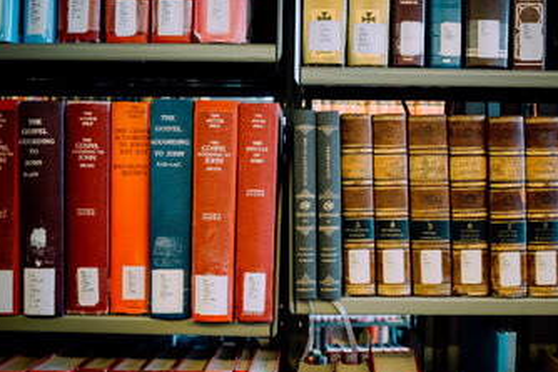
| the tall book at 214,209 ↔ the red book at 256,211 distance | 5 cm |
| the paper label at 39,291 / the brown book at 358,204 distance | 36 cm |
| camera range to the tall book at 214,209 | 63 cm |
